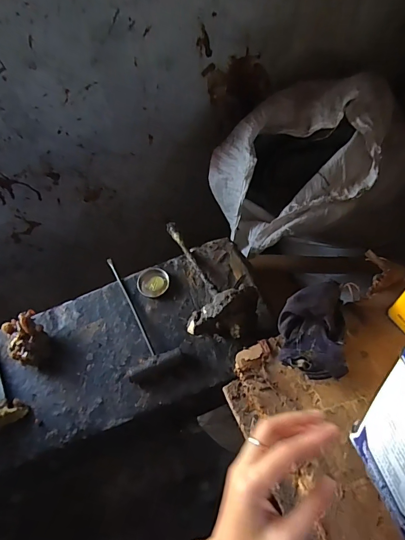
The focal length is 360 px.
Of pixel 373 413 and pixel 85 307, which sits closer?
pixel 373 413

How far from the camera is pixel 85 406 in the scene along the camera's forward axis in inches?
22.08

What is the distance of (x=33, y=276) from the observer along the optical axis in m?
0.986

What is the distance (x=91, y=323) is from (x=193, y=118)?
52.8 cm

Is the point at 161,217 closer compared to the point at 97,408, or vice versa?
the point at 97,408

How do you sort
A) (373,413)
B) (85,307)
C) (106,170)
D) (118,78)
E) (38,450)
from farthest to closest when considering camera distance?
1. (106,170)
2. (118,78)
3. (85,307)
4. (38,450)
5. (373,413)

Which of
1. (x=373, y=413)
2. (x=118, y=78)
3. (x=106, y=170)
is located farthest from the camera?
(x=106, y=170)

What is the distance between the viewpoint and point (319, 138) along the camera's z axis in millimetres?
769

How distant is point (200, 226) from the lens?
41.75 inches

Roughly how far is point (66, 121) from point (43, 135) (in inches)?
2.10

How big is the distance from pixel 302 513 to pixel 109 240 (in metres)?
0.851

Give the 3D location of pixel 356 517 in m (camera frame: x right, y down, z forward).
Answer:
(0.172, 0.277, 0.401)

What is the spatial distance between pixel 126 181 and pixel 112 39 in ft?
1.015

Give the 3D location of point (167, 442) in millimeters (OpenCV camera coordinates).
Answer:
(-114, 568, 1182)

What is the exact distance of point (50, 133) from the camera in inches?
29.27

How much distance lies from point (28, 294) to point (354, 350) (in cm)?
86.2

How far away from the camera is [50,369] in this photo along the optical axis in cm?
59.1

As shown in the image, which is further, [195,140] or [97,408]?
[195,140]

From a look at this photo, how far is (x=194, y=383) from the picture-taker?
57.6 centimetres

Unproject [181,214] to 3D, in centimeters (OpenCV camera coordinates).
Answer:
(-5.9, -15.7, 102.6)

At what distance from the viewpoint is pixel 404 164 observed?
2.707ft

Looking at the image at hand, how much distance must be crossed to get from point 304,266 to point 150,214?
1.549ft

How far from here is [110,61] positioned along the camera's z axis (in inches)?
27.30
